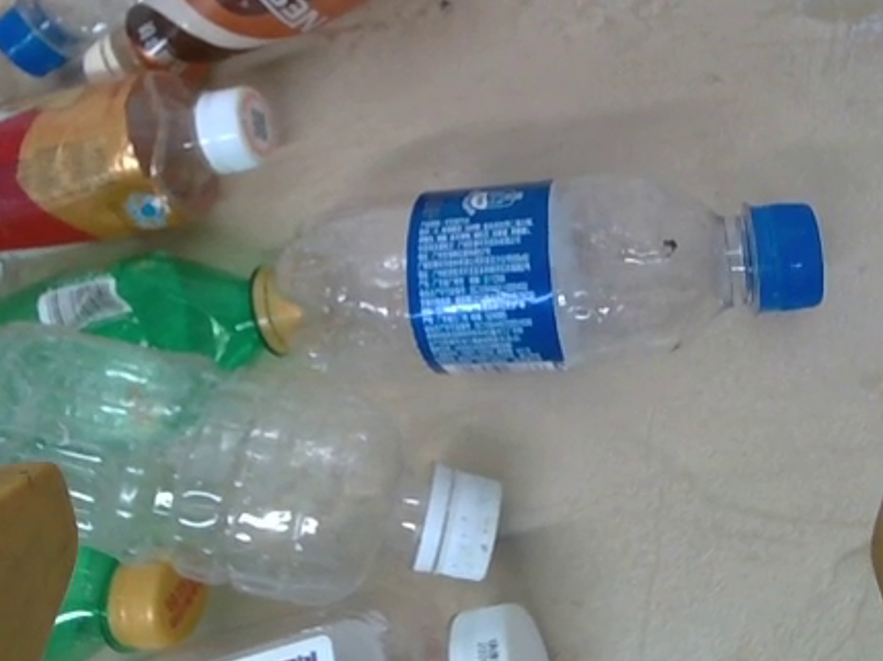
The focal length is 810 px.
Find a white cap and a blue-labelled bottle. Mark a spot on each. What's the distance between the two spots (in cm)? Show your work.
White cap: pixel (456, 545), depth ≈ 23.2 cm
Blue-labelled bottle: pixel (551, 274), depth ≈ 21.9 cm
Offset in the image plane ≈ 8.3 cm
Depth offset = 23.2 − 21.9 = 1.3 cm
Total distance = √(offset in the image plane² + depth offset²) = √(8.3² + 1.3²) = 8.4 cm
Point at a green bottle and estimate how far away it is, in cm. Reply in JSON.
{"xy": [159, 300], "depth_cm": 28.3}
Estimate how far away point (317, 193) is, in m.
0.313
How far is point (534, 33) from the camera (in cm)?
30.2
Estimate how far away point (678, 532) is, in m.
0.243
